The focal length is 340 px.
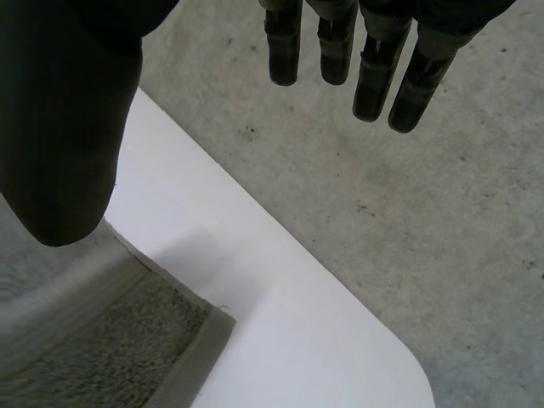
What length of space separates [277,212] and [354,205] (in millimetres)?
119

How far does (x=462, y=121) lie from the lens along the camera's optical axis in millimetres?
433

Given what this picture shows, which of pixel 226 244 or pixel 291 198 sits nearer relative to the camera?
pixel 226 244

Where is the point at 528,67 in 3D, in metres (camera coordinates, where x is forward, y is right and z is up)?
(0.402, 0.314, 0.162)

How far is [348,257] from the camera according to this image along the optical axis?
1.685 feet

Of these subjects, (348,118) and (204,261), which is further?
(348,118)

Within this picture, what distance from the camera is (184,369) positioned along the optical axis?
0.259m

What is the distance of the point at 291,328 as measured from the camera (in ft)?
1.211

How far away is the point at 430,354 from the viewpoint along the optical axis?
0.507 m

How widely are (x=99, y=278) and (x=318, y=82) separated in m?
0.372

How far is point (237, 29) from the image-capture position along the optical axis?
491mm

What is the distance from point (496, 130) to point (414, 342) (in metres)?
0.328

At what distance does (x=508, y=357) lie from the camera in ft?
1.561

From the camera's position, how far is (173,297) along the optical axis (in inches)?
11.78

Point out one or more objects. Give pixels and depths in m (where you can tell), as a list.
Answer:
- grey carpeted floor [382, 212]: 0.486 m
- towel [102, 348]

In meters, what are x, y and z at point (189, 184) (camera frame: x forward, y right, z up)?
(0.439, -0.105, 0.022)

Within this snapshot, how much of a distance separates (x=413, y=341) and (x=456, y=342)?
59 millimetres

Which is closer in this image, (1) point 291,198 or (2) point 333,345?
(2) point 333,345
